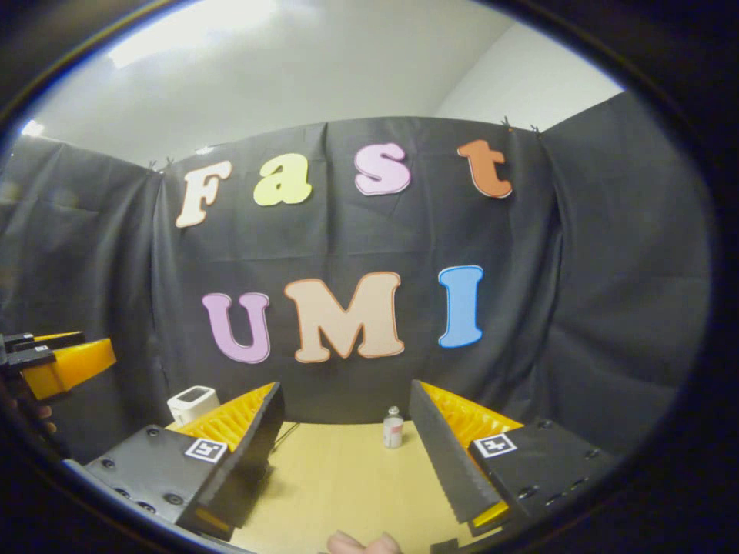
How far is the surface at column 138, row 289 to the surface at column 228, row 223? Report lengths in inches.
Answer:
22.7 inches
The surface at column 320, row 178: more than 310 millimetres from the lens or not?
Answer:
yes
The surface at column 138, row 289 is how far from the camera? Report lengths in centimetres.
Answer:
73.5 centimetres
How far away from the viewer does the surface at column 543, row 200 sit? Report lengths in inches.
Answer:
28.7 inches
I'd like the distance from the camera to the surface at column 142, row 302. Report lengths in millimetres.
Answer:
752 millimetres
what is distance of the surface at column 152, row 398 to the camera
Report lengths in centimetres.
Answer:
64.7 centimetres
